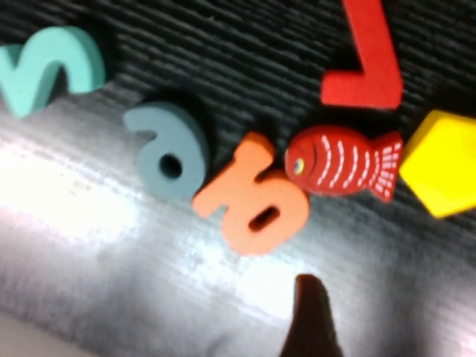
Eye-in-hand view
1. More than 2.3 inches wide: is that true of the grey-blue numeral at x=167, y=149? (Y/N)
N
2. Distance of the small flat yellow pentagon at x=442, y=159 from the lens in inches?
About 6.0 inches
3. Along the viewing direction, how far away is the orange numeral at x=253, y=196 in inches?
About 6.8 inches
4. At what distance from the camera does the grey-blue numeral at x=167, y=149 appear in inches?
About 6.7 inches
